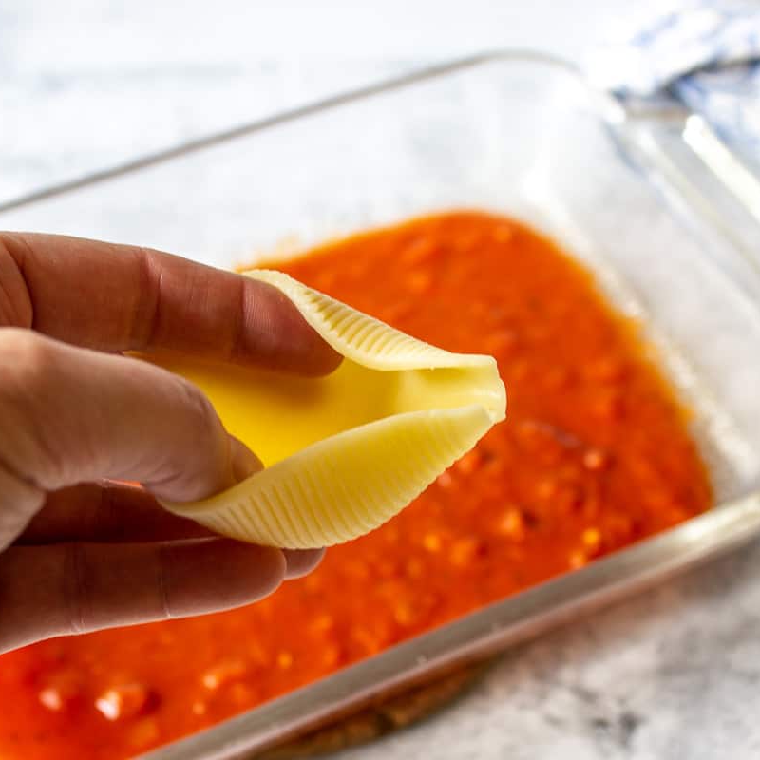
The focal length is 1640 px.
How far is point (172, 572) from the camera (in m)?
0.27
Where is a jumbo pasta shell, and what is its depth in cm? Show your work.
Location: (343, 427)
Endpoints: (170, 509), (491, 359)
Size in pixels = sqrt((491 - 170)^2 + (509 - 359)^2) = 354 px
Actual size: about 5.5 cm
Depth = focal length * actual size / size in pixels = 1640 * 5.5 / 354 = 25.5 cm
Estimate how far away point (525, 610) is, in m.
0.32
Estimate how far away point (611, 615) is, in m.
0.35
